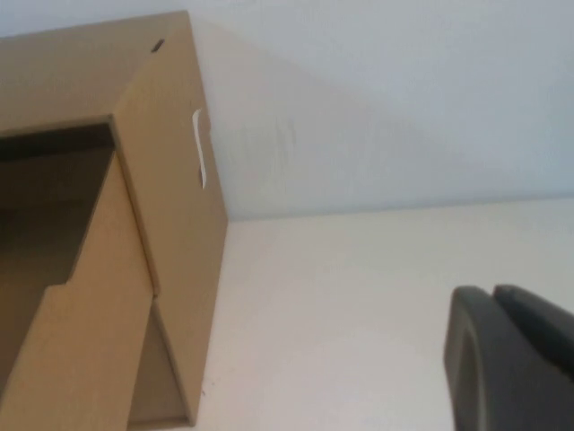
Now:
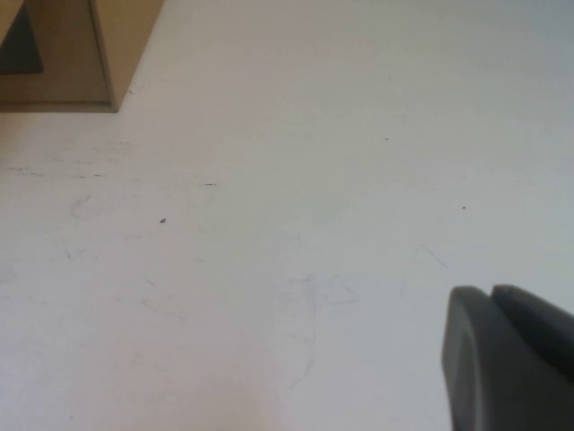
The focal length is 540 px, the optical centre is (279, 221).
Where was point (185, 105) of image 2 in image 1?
[255, 404]
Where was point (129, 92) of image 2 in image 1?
[203, 391]
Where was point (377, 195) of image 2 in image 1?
out of view
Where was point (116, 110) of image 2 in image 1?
[193, 425]
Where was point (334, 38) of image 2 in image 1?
[382, 290]
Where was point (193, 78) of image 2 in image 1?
[258, 363]
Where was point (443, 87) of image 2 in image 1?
hidden
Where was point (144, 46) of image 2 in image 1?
[211, 324]
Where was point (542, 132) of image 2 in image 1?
out of view
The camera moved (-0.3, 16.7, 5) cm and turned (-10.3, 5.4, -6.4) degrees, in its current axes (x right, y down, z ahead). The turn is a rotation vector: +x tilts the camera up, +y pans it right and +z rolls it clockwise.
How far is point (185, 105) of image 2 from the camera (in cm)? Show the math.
In image 1: (255, 404)
Lens distortion: small
With the camera's turn undone = (255, 404) rotated by (10.3, -5.4, 6.4) degrees = (191, 296)
Shift in y = 296 - 105 = 191 px
Pixels from centre = 296 - 221 = 75 px
Depth = (focal length * move down - pixels from centre * move ahead) / shift = (540 * 16.7 - 75 * 5) / 191 = (9018 - 375) / 191 = 8643 / 191 = 45.3 cm
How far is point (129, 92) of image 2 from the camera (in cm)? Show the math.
In image 1: (203, 391)
Lens distortion: small
With the camera's turn undone = (203, 391) rotated by (10.3, -5.4, 6.4) degrees = (141, 279)
Shift in y = 279 - 92 = 187 px
Pixels from centre = 279 - 221 = 58 px
Depth = (focal length * move down - pixels from centre * move ahead) / shift = (540 * 16.7 - 58 * 5) / 187 = (9018 - 290) / 187 = 8728 / 187 = 46.7 cm
